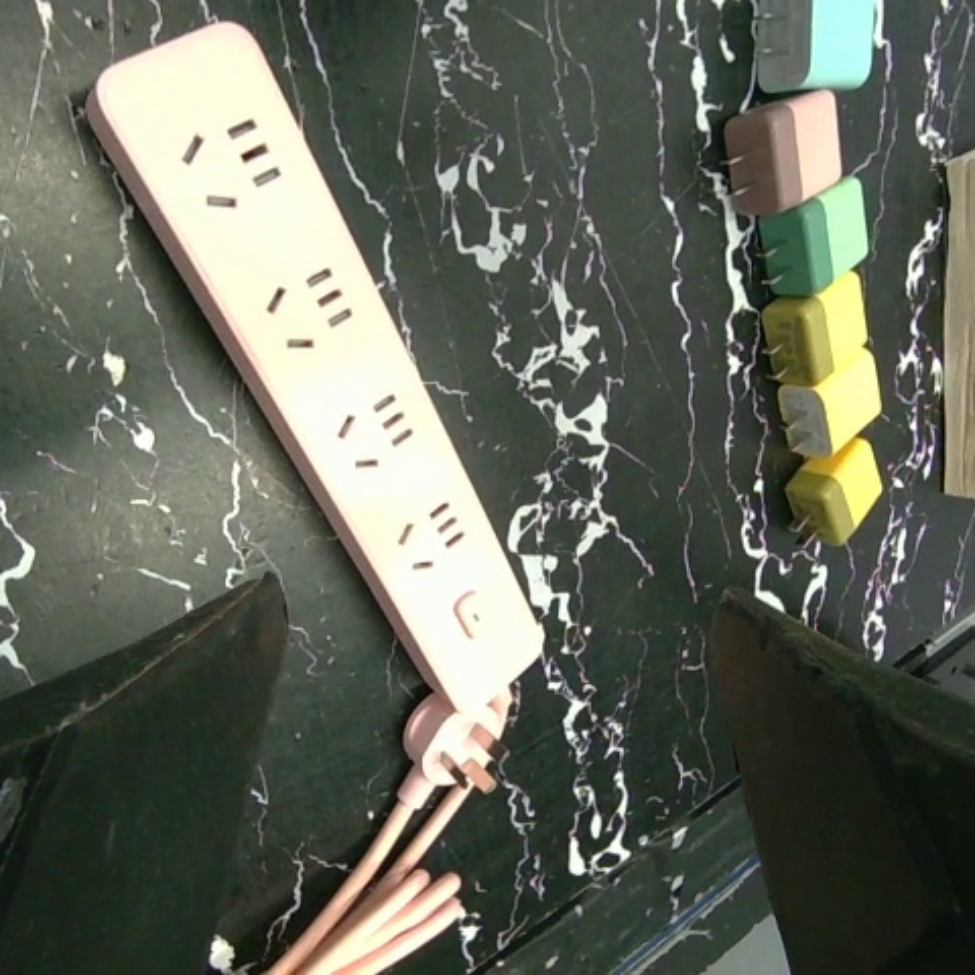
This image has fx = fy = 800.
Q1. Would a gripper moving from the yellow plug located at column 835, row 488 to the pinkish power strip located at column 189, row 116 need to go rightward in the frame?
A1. No

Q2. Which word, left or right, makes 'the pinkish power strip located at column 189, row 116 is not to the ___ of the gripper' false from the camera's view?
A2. Left

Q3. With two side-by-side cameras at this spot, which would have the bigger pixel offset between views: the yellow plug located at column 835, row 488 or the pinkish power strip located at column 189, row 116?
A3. The pinkish power strip

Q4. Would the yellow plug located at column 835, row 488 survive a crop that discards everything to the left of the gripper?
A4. Yes

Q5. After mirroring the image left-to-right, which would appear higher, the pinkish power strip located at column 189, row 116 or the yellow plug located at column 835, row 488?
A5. The pinkish power strip

